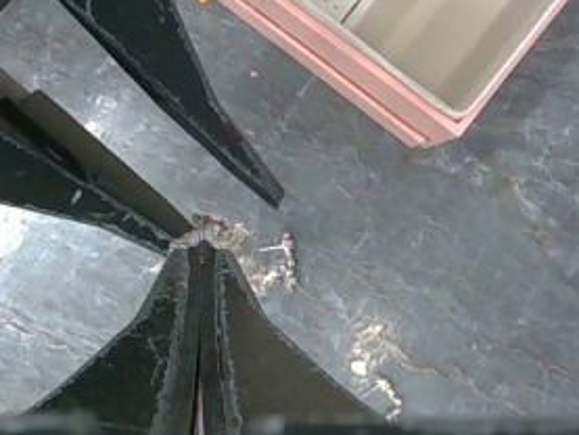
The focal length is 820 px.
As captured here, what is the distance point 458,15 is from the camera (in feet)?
1.048

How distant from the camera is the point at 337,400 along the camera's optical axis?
0.085 metres

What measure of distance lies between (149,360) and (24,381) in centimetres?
29.8

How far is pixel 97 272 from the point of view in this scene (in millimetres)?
365

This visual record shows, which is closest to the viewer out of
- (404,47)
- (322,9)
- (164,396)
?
(164,396)

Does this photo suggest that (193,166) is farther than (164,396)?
Yes

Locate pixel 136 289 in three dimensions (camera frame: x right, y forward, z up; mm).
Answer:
(-69, 366, -32)

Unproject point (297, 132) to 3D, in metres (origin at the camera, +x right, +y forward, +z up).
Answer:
(0.003, 0.363, 0.038)

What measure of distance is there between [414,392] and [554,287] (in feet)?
0.246

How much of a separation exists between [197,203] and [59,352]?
92mm

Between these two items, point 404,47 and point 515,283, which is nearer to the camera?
point 404,47

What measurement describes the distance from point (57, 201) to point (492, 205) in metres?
0.246

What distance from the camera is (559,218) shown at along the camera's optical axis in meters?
0.364

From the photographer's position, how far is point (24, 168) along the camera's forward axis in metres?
0.147

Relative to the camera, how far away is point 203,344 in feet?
0.332

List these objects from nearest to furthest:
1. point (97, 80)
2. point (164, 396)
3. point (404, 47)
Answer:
point (164, 396), point (404, 47), point (97, 80)

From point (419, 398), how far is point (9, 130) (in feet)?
0.862

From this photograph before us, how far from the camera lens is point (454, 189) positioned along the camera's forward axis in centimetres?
36.4

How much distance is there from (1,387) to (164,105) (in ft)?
0.826

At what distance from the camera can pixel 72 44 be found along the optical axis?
0.362 m

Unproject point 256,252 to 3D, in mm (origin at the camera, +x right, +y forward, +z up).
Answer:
(-15, 365, -15)

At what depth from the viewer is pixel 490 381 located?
1.202ft

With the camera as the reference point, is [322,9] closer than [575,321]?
Yes
